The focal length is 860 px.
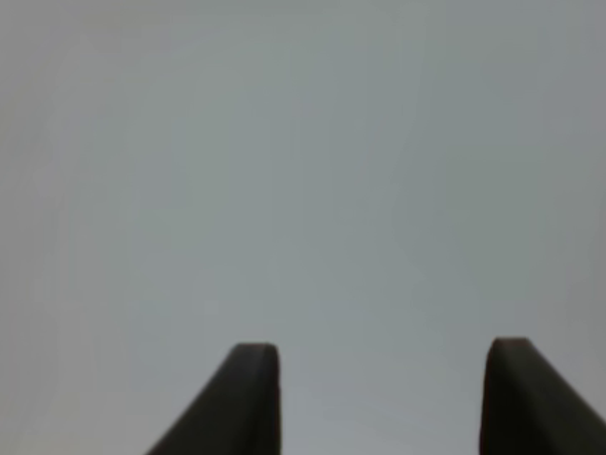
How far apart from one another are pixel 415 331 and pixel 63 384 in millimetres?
128

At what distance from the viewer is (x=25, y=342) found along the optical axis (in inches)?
12.75

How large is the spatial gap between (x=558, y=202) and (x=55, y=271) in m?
0.194

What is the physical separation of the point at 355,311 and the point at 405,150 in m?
0.067

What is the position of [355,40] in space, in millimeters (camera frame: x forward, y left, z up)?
(354, -21, 77)

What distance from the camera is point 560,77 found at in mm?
351

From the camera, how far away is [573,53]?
354 mm

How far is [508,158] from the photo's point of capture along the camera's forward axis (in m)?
0.343

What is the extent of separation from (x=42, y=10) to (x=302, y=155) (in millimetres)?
120

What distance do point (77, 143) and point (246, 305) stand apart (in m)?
0.091

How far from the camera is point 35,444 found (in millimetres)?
316

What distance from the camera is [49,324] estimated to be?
0.325 metres

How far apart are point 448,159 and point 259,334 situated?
101 mm

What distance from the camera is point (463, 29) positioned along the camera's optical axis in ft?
1.168

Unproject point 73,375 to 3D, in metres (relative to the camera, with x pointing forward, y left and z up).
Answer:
(0.321, 0.082, -0.053)

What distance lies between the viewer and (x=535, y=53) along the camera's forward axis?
13.93 inches

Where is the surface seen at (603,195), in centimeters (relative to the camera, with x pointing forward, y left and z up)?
(34.0, -12.0, 1.3)

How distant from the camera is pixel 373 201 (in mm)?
338
